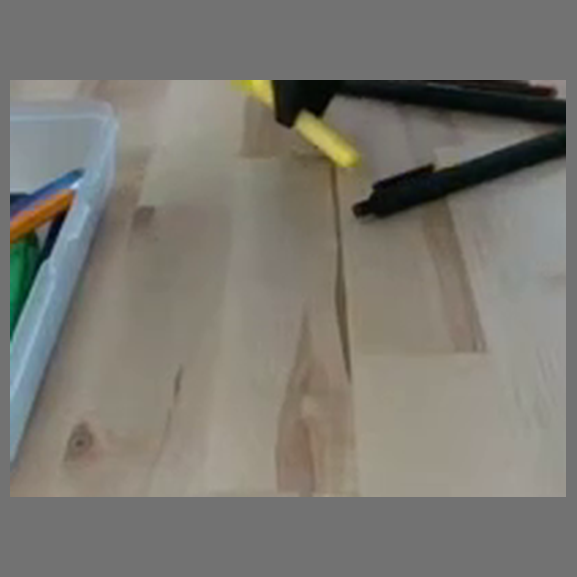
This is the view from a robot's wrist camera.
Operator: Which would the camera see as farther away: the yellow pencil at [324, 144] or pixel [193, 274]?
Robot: yellow pencil at [324, 144]
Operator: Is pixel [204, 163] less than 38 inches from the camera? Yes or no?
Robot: yes
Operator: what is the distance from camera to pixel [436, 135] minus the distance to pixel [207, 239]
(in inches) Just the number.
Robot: 2.7
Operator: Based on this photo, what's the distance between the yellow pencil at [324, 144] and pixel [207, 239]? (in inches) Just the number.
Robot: 3.3
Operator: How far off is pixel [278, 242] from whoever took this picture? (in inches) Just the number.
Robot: 14.4
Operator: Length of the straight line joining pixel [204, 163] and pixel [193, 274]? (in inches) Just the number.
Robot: 3.8
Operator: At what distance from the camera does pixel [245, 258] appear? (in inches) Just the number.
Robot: 14.0
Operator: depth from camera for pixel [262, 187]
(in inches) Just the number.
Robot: 16.0
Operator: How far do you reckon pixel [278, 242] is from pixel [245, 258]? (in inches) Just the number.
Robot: 0.7
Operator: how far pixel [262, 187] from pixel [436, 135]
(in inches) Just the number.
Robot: 3.5
